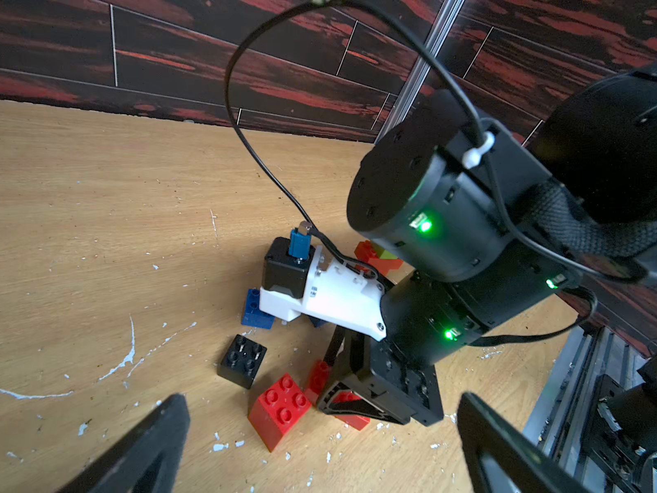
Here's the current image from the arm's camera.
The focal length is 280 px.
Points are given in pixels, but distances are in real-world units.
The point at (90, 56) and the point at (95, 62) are 0.8 centimetres apart.
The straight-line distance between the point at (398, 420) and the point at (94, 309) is 26.5 centimetres.
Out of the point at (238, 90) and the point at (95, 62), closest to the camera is the point at (95, 62).
